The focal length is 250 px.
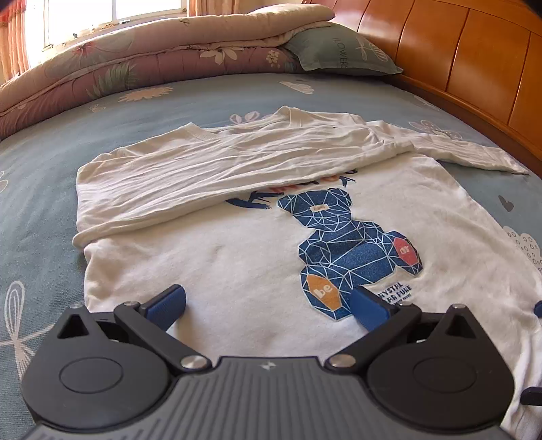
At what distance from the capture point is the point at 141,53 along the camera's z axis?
57.3 cm

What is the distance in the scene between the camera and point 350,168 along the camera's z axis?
0.266 meters

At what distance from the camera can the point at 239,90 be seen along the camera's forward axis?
0.523 m

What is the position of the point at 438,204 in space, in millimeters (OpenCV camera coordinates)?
(189, -26, 233)

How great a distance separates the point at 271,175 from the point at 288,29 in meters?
0.819

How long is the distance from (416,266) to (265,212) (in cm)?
13.3

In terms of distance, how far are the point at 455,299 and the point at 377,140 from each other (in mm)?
249

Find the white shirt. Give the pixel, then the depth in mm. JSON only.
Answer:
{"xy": [236, 264], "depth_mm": 171}

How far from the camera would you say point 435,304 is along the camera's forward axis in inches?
5.75

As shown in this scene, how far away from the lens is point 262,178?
0.248 m

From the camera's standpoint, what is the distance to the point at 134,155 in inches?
11.05

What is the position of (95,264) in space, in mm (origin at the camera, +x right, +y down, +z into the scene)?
(-121, 25, 146)

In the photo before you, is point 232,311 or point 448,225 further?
point 448,225

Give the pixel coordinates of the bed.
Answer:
(41,189)

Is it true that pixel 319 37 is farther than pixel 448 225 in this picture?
Yes

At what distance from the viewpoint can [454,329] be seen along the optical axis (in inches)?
2.87

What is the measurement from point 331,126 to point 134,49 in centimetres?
67.3

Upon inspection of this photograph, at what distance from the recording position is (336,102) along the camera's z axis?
493 mm

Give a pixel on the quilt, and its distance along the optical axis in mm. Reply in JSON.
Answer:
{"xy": [152, 57], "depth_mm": 593}

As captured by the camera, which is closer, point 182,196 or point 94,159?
point 182,196
